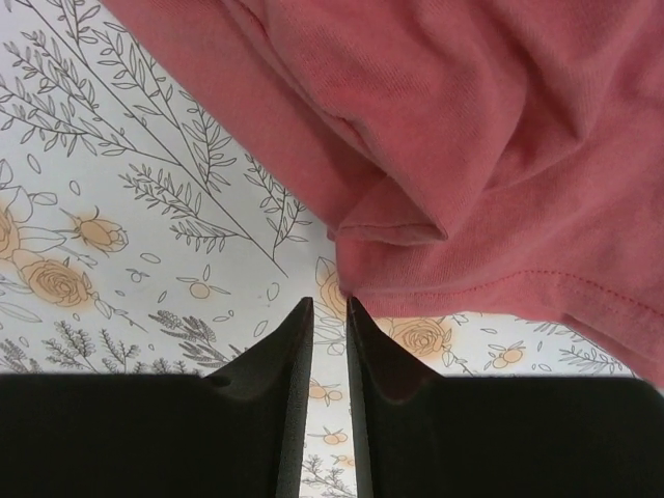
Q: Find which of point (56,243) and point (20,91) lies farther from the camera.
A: point (56,243)
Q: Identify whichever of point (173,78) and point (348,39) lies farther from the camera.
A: point (173,78)
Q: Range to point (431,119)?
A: 92 millimeters
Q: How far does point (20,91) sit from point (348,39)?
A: 120 millimeters
